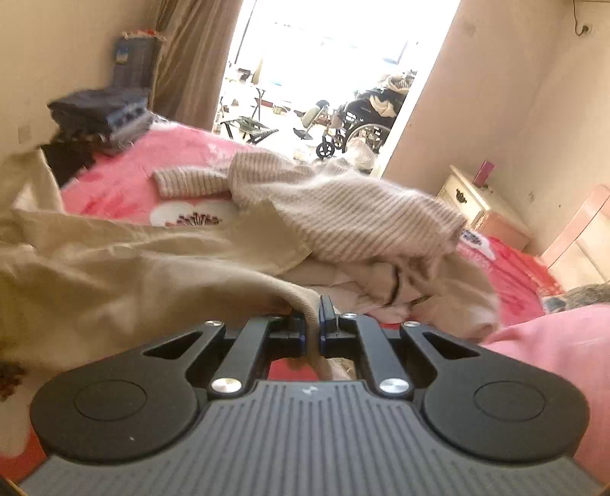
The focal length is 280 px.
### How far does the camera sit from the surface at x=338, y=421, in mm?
49 mm or so.

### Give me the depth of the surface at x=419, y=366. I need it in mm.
The depth is 71 mm.

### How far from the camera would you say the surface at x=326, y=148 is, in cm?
It's roughly 223.3 cm from the lens.

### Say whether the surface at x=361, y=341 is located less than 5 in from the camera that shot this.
yes

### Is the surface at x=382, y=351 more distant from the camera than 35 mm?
yes

